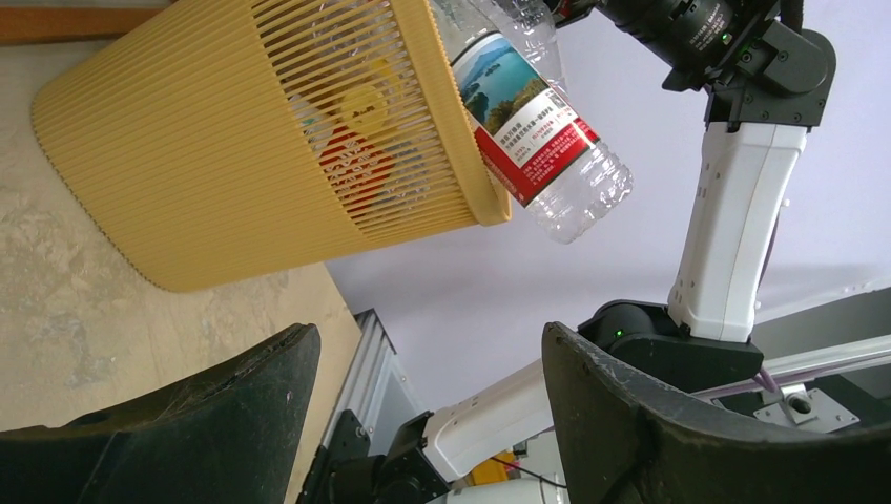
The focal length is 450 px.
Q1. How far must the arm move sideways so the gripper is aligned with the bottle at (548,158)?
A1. Best guess: 6.3cm right.

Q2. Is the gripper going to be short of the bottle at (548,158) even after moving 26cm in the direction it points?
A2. no

